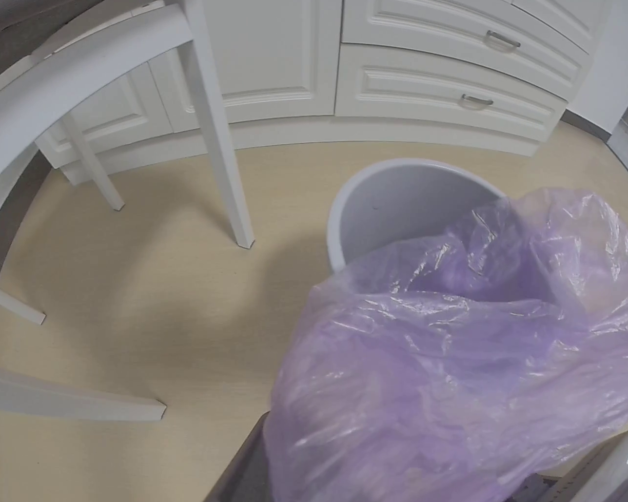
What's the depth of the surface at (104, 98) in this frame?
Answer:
42.0 centimetres
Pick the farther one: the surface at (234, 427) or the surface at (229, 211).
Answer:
the surface at (229, 211)
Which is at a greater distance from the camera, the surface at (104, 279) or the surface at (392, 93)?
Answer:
the surface at (392, 93)
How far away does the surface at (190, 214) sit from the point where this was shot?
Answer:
51.5 centimetres
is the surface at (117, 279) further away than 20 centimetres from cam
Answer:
yes
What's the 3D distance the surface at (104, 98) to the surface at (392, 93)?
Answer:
68.1 centimetres
